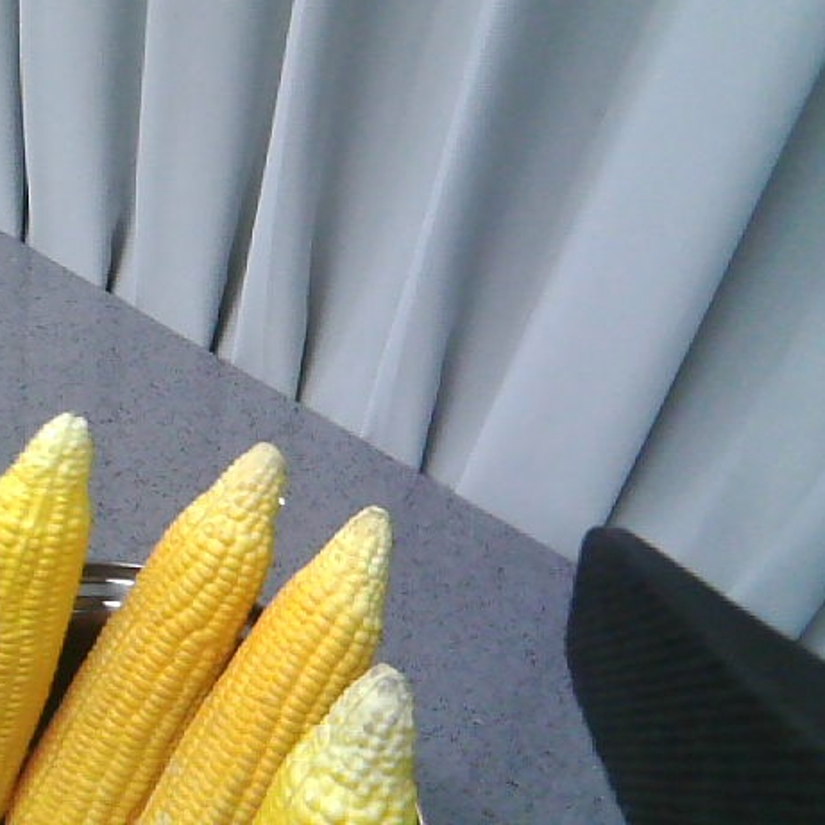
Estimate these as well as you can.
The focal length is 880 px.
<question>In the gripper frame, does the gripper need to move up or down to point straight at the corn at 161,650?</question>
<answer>down</answer>
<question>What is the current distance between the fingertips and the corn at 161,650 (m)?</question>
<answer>approximately 0.22 m</answer>
